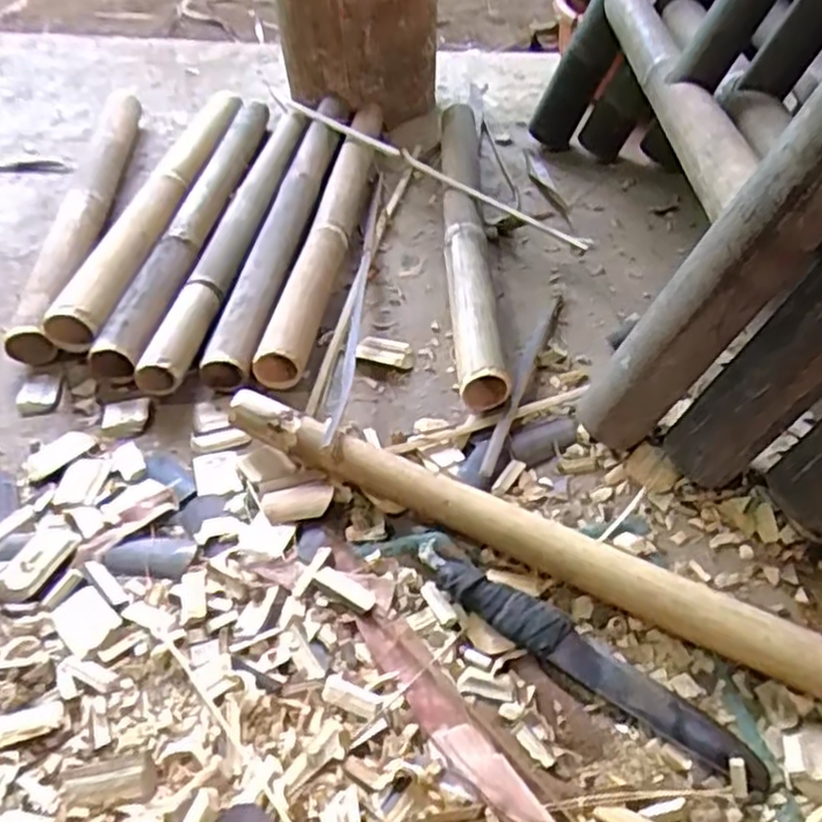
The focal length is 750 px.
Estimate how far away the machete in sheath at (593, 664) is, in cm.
55.3
